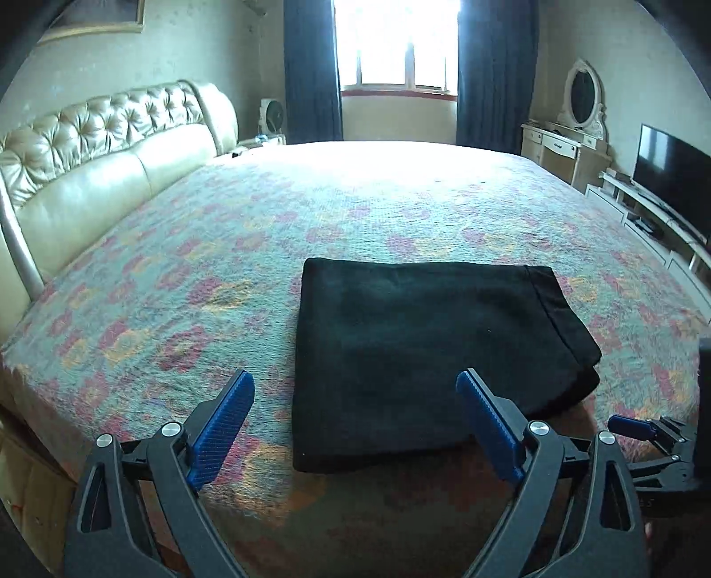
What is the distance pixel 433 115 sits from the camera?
2504mm

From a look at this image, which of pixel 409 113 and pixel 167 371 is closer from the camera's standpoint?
pixel 167 371

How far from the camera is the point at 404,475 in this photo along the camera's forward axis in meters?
0.179

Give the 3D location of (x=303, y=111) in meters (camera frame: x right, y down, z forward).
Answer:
(-0.565, -2.025, 2.427)

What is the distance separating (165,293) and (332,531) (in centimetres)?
40.9

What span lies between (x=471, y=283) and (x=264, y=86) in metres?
3.141

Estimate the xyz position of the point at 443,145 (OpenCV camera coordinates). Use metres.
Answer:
(0.492, -0.850, 1.300)

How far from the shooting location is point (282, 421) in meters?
0.216

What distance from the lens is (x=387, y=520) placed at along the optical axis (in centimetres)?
15.1

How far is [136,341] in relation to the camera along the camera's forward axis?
0.938 ft

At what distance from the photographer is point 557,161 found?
182.8 centimetres

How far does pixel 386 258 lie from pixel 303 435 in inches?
11.88

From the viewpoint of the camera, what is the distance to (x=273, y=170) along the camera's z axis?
92.6 cm

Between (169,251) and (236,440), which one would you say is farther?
(169,251)

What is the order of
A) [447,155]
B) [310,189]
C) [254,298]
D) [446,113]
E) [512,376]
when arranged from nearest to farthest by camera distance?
[512,376]
[254,298]
[310,189]
[447,155]
[446,113]

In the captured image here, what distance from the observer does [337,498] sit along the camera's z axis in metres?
0.166

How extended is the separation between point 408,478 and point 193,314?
32.6 centimetres

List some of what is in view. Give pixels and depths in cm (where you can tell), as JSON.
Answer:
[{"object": "cream tufted headboard", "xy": [111, 151]}, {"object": "black pants", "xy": [427, 356], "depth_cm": 21.6}, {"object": "bed", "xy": [178, 276], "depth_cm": 40.4}, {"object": "window", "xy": [396, 45]}]
